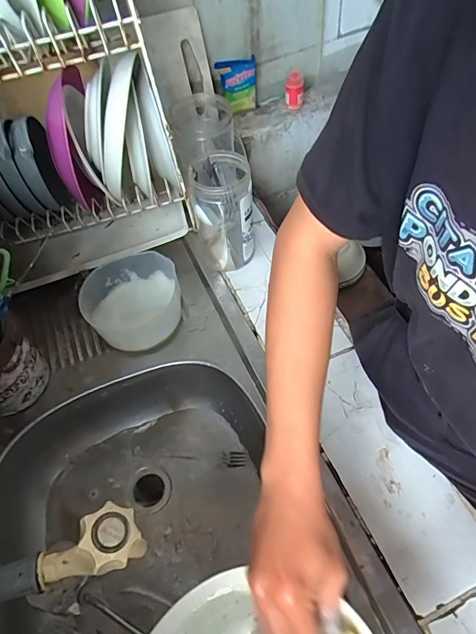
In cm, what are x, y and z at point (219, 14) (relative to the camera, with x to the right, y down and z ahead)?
(-3.9, -61.8, 82.4)

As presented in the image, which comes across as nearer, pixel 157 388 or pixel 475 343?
pixel 475 343

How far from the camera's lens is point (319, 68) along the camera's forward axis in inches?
39.82

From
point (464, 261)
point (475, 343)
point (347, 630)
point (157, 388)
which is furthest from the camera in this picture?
point (157, 388)

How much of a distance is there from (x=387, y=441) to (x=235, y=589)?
256 millimetres

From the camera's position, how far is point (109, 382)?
1.975ft

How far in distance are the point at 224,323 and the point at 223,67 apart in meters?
0.623

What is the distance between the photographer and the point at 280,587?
286 millimetres

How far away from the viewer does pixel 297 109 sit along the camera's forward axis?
0.976 m

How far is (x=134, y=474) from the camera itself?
62.4 cm

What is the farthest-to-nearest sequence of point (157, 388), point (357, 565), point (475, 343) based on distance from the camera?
point (157, 388)
point (357, 565)
point (475, 343)

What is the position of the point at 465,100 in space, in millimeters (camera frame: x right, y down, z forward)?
(117, -111, 207)

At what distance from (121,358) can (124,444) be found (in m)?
0.148

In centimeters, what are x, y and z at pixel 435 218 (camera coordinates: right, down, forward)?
(12.7, -6.4, 26.0)

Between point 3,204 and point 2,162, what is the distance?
85mm

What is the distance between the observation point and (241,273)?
68.0 centimetres

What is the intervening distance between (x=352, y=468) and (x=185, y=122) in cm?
74.4

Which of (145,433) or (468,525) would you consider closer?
(468,525)

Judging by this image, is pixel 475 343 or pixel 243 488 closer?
pixel 475 343

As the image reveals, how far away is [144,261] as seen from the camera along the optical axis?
26.10 inches

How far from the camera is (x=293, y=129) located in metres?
0.976

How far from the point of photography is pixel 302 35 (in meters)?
0.936

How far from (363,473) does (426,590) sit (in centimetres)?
12.7
